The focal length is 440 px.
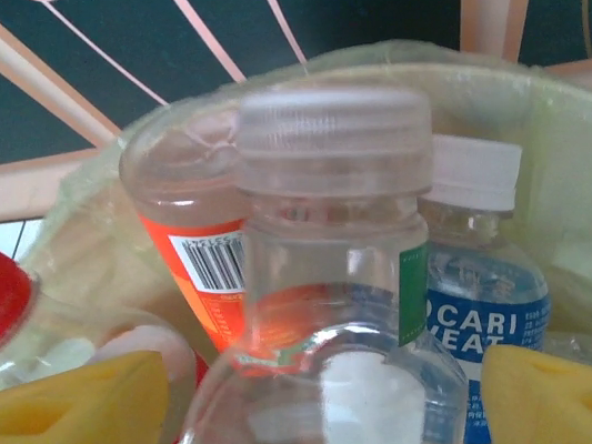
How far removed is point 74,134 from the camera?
426 mm

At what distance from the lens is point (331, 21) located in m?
0.296

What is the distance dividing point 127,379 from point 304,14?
0.273m

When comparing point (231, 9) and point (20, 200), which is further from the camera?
point (20, 200)

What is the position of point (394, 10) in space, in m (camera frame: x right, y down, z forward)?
(0.066, -0.141, 0.285)

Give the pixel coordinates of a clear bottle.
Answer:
(330, 228)

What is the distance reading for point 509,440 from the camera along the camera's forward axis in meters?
0.080

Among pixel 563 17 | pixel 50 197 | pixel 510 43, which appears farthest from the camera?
pixel 50 197

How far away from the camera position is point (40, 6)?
29.3 centimetres

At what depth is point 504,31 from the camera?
0.297m

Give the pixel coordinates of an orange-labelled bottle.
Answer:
(181, 240)

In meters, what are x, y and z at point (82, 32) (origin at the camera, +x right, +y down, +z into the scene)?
(-0.152, -0.135, 0.312)

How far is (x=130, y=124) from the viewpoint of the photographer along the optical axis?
411mm

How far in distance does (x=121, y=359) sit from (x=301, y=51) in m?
0.284

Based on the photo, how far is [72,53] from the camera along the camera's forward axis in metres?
0.331

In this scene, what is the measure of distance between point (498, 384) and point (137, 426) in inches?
2.70

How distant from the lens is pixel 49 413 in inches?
2.84

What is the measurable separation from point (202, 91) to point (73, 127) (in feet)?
0.463

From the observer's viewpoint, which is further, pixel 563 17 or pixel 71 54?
pixel 71 54
